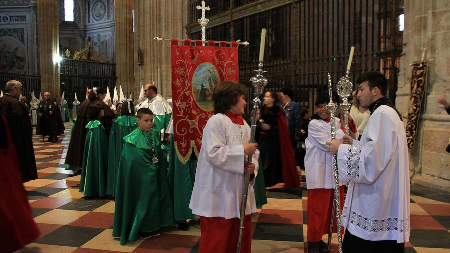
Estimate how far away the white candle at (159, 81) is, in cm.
406.2
